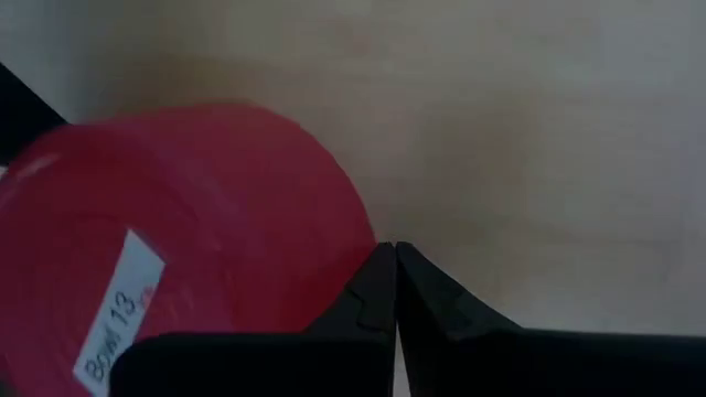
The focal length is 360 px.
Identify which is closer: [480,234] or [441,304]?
[441,304]

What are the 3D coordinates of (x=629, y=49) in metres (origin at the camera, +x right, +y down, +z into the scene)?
(0.068, -0.038, 0.088)

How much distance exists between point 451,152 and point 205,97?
85 mm

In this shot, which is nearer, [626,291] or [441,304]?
[441,304]

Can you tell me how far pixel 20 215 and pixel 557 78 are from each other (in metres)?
0.141

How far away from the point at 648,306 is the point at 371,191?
81 mm

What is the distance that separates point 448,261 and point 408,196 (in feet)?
0.076

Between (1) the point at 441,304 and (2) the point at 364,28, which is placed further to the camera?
(2) the point at 364,28

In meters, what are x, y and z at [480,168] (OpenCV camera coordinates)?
(0.036, -0.009, 0.102)

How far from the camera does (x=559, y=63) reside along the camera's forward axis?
0.305ft

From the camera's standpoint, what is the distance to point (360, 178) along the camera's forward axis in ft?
0.369

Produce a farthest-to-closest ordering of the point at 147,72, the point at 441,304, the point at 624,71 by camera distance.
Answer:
1. the point at 147,72
2. the point at 624,71
3. the point at 441,304

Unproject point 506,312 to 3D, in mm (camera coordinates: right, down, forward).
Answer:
(45, 33, 106)

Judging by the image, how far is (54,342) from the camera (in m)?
0.095

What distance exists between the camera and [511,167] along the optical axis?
100 mm

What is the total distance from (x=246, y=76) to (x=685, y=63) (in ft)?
0.393

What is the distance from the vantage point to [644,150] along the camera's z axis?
3.56 inches

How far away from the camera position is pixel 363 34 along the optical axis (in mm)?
106

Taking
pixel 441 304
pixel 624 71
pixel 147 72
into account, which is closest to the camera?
pixel 441 304

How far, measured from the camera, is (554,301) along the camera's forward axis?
0.333 feet

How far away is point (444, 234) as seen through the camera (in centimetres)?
10.8

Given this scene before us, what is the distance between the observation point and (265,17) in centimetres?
11.3

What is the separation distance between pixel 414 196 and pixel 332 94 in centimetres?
4.0
